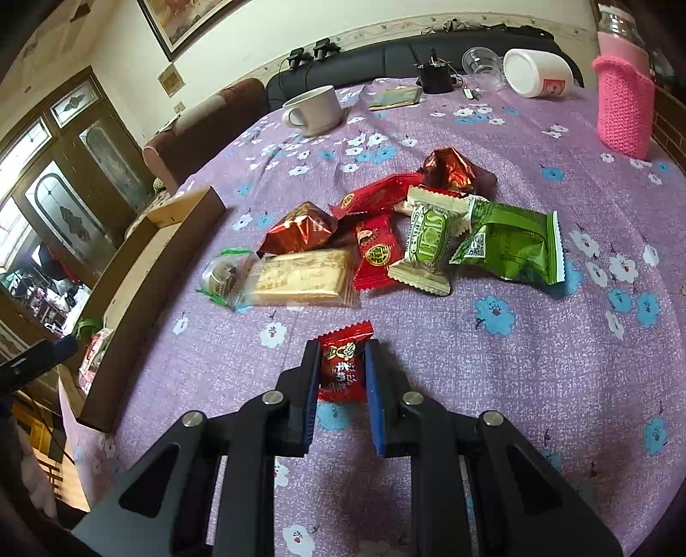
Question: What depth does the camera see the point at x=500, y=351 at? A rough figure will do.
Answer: Around 11 cm.

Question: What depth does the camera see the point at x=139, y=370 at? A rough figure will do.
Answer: Around 18 cm.

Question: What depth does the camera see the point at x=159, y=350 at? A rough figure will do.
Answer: Around 19 cm.

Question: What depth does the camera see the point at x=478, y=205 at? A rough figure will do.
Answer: Around 13 cm.

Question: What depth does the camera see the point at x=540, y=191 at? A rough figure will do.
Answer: Around 15 cm.

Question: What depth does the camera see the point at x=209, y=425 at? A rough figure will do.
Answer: Around 7 cm.

